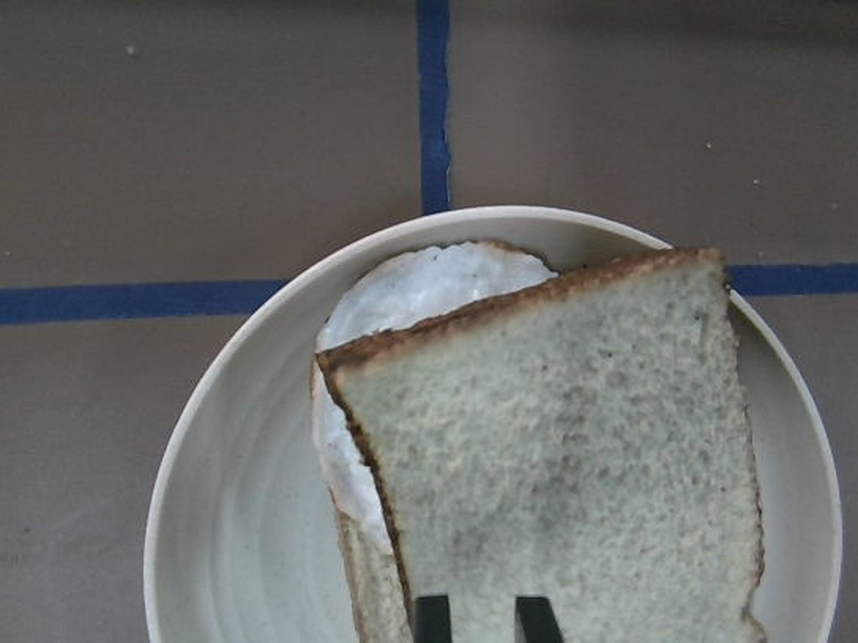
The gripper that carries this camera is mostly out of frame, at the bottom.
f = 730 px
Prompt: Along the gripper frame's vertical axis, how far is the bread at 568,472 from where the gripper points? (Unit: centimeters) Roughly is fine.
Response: Up 3 cm

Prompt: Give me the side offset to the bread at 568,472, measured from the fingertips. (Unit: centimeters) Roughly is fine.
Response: Right 2 cm

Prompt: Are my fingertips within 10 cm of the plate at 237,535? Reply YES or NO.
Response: YES

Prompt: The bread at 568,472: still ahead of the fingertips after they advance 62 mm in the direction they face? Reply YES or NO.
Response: NO

